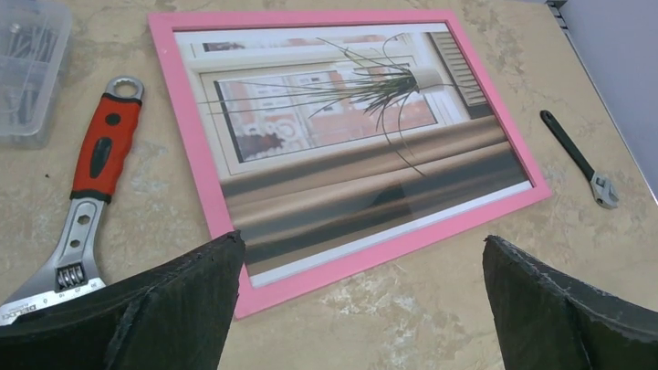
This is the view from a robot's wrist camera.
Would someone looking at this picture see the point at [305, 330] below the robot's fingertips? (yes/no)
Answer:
Yes
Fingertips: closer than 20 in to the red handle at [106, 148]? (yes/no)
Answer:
Yes
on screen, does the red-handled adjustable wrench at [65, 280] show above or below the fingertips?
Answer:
Below
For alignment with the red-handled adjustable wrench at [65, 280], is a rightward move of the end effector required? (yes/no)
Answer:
No
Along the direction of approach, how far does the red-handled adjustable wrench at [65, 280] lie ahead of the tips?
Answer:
Approx. 0.062 m
